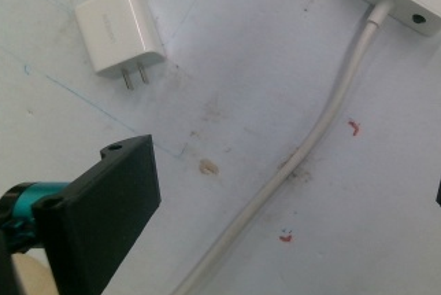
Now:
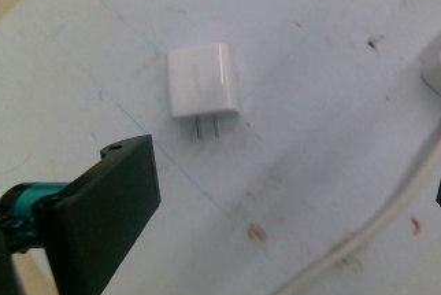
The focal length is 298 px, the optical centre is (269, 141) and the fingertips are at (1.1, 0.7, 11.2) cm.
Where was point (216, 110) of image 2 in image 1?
[135, 56]
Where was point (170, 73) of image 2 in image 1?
[82, 29]
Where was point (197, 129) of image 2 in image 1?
[126, 81]
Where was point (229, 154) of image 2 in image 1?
[165, 99]
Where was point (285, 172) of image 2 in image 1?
[222, 105]
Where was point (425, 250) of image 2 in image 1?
[367, 148]
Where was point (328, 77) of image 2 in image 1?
[244, 2]
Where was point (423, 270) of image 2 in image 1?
[368, 166]
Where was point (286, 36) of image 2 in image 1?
out of view
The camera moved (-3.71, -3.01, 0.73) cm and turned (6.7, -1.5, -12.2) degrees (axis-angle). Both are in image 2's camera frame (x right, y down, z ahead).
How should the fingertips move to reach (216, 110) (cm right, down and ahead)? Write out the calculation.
In image 1: (135, 56)
Lens distortion: small
Without the rotation = (135, 56) rotated by (-6.7, 1.5, 12.2) degrees = (165, 69)
Parallax in x = 165 - 216 = -51 px
Pixels from centre = 165 - 269 = -104 px
Depth = (focal length * move right - pixels from centre * move ahead) / parallax = (298 * (-3.71) - (-104) * 0.73) / (-51) = (-1105.58 - (-75.92)) / (-51) = -1029.66 / (-51) = 20.2 cm
Right of the camera = (x - centre x) * depth / focal length = (216 - 269) * 20.2 / 298 = -3.6 cm
Down from the camera = (y - centre y) * depth / focal length = (110 - 141) * 20.2 / 298 = -2.1 cm
From the fingertips = (right, down, depth) - fingertips = (-3.6, -2.1, 20.2) - (1.1, 0.7, 11.2) = (-4.7, -2.8, 9.0) cm
Would the fingertips close on that exact spot? no
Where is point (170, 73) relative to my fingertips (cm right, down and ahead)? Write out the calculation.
In image 1: (82, 29)
Lens distortion: small
Without the rotation = (82, 29) rotated by (-6.7, 1.5, 12.2) degrees = (123, 35)
Parallax in x = 123 - 170 = -47 px
Pixels from centre = 123 - 269 = -146 px
Depth = (focal length * move right - pixels from centre * move ahead) / parallax = (298 * (-3.71) - (-146) * 0.73) / (-47) = (-1105.58 - (-106.58)) / (-47) = -999 / (-47) = 21.3 cm
Right of the camera = (x - centre x) * depth / focal length = (170 - 269) * 21.3 / 298 = -7.1 cm
Down from the camera = (y - centre y) * depth / focal length = (73 - 141) * 21.3 / 298 = -4.9 cm
From the fingertips = (right, down, depth) - fingertips = (-7.1, -4.9, 21.3) - (1.1, 0.7, 11.2) = (-8.2, -5.6, 10.1) cm
Would the fingertips close on that exact spot? no
